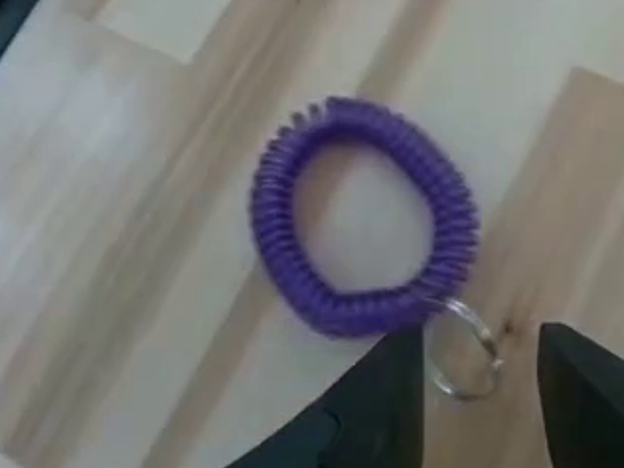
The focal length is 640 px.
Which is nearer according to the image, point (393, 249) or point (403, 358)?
point (403, 358)

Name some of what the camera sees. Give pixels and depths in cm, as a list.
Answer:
- purple spring keychain [362,245]: 14.0 cm

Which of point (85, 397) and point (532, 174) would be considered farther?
point (85, 397)

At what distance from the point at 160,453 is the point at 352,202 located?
6.8 centimetres

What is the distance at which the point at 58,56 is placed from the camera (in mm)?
182

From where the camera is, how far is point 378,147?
0.144 m

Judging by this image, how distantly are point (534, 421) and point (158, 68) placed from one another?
124 mm

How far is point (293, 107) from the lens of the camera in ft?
0.508

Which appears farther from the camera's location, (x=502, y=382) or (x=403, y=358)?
(x=502, y=382)

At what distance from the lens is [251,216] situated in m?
0.148

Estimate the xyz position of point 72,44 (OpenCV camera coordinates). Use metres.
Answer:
(-0.062, -0.050, 0.181)

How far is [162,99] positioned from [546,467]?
123 millimetres

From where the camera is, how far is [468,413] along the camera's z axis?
124 millimetres

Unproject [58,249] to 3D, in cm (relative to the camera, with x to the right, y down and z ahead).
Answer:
(-6.0, 0.4, 16.6)

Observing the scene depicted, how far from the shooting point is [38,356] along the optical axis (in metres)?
0.160

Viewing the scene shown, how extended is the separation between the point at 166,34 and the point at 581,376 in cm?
13.7

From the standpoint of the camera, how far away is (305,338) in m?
0.140

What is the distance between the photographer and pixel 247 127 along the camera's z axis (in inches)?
6.20
